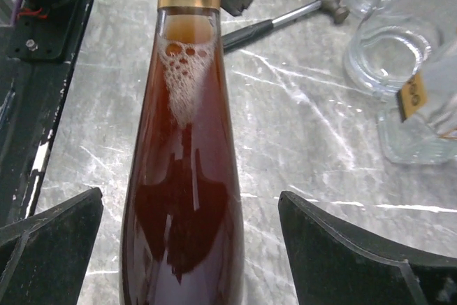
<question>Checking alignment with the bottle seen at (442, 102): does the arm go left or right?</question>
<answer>With the gripper as reference, the bottle seen at (442, 102) sits to the right.</answer>
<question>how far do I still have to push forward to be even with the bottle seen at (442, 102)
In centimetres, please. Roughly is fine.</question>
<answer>Only counting the approach direction, the bottle seen at (442, 102) is forward of the fingertip plane by 9 centimetres.</answer>
